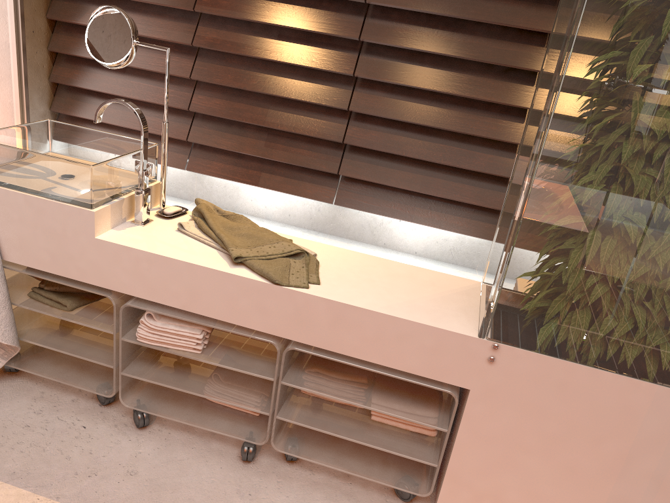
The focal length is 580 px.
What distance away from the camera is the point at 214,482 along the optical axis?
167cm

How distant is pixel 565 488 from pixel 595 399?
28cm

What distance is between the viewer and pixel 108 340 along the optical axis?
74.6 inches

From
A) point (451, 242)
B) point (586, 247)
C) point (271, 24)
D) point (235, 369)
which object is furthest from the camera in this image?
point (451, 242)

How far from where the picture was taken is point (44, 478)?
1.59 m

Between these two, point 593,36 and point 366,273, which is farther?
point 366,273

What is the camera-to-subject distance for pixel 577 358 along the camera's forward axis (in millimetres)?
1380

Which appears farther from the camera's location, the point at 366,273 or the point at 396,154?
the point at 396,154

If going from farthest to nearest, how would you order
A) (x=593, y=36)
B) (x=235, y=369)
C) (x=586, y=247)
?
(x=235, y=369)
(x=586, y=247)
(x=593, y=36)

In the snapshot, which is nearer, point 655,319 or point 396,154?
point 655,319

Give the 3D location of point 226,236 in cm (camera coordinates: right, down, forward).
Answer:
(-31, -4, 167)

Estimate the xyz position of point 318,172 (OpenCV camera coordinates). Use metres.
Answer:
(-0.10, -0.48, 3.54)

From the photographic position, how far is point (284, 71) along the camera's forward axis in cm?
337

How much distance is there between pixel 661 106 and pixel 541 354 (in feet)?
2.00

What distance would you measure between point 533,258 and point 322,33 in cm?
228

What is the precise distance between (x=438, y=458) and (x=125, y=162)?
1.23m

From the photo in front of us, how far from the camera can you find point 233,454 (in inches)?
70.0

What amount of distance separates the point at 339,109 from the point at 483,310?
7.24 ft

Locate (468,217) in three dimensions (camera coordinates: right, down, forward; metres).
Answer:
(0.78, -0.20, 3.37)

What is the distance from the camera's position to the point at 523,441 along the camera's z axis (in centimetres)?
150

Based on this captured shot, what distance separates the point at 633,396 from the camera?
138 cm

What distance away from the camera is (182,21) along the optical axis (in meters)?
3.41

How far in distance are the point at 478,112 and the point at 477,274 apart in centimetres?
97
